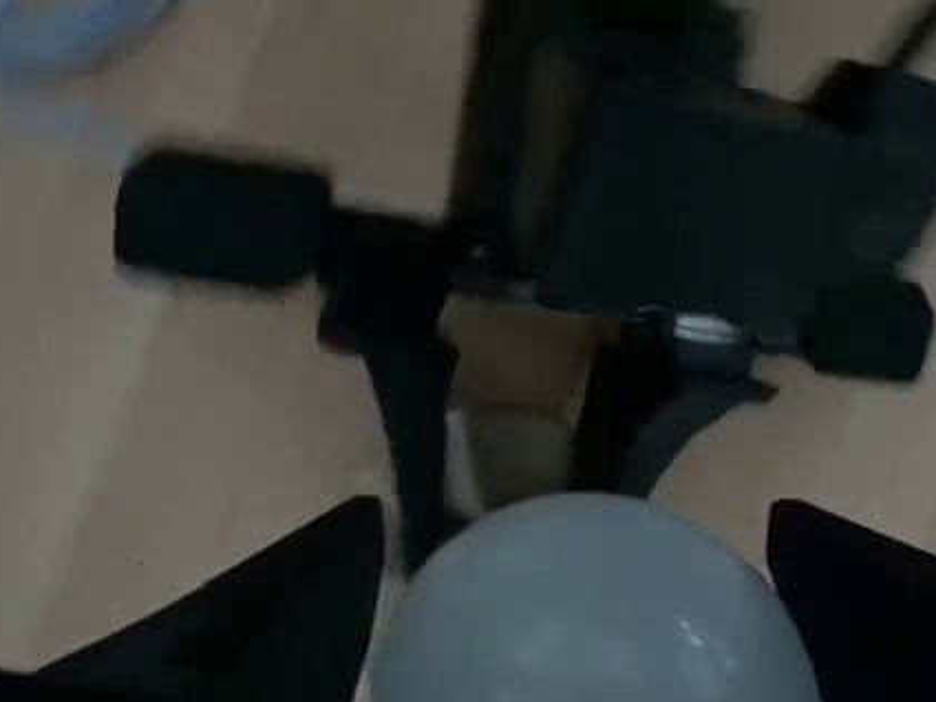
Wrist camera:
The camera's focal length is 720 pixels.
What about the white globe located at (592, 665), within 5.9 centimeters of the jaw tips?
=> Yes.
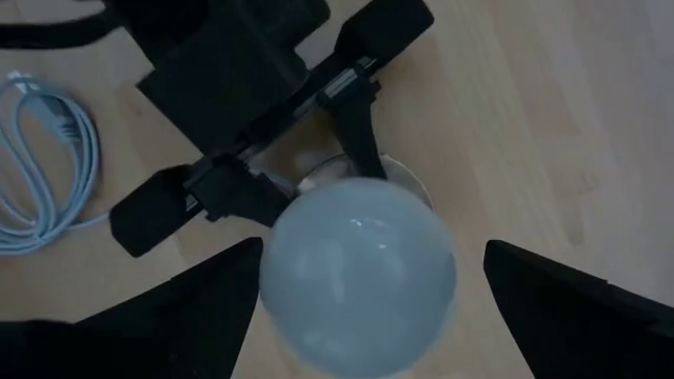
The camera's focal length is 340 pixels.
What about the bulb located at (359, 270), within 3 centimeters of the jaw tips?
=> Yes.
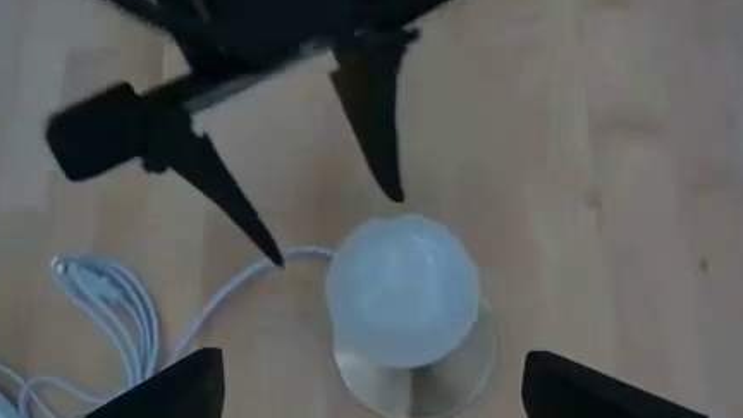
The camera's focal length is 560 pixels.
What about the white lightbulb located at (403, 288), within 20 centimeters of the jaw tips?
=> Yes.
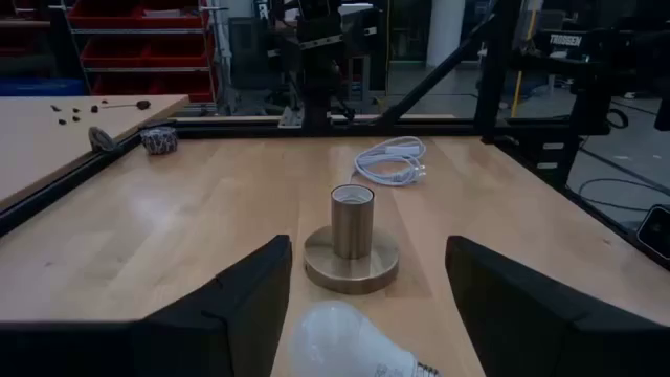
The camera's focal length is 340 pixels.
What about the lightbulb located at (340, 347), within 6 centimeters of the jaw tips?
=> No.
